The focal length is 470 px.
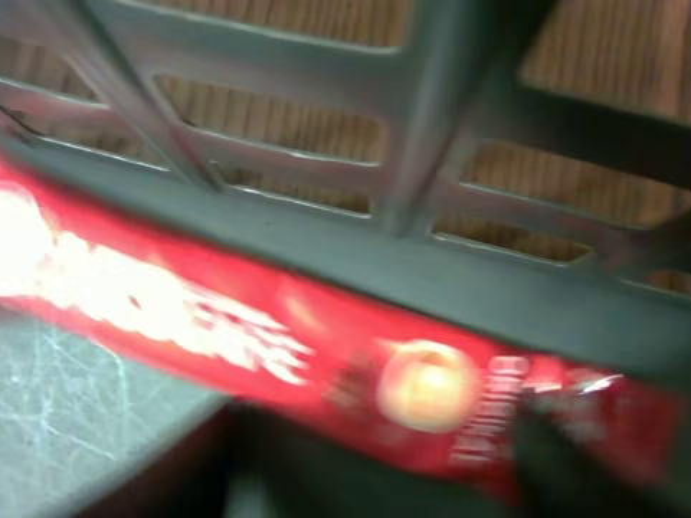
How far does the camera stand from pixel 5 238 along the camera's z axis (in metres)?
0.10

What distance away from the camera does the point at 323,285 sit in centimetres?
10.4

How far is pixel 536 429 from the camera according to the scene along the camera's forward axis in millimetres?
80

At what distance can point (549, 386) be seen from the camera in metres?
0.09

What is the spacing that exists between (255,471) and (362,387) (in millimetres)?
28

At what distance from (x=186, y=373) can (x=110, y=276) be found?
27mm

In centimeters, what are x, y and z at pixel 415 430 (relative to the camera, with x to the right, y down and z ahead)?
(1.4, 3.5, 9.4)

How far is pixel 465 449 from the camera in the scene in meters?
0.09

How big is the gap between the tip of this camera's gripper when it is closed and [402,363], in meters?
0.01

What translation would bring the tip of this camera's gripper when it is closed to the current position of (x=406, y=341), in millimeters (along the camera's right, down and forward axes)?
(9, -16, 4)

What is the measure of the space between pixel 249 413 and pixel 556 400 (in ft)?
0.21

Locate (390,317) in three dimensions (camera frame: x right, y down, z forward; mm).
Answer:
(10, 13, 101)

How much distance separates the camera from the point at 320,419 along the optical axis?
0.317 ft

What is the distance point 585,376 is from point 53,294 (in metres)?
0.11

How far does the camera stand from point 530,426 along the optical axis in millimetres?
83

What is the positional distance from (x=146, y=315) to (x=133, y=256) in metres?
0.01

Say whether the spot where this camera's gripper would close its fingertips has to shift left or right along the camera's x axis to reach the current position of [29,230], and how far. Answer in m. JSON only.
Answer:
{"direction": "left", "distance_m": 0.073}

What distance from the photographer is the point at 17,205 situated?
10.7cm

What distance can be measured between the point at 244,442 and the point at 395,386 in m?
0.03

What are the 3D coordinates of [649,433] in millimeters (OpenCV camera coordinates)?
(63, 36, 93)

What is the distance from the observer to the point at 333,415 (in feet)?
0.32
